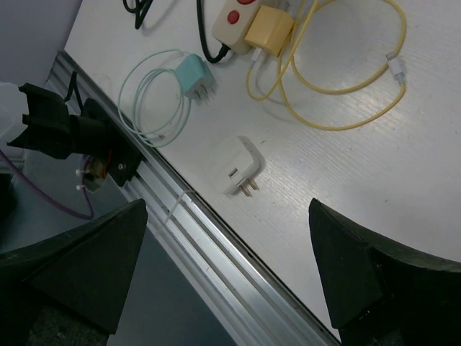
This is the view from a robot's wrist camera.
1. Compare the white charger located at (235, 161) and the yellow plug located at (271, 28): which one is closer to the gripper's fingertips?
white charger
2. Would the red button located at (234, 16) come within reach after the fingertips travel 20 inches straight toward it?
yes
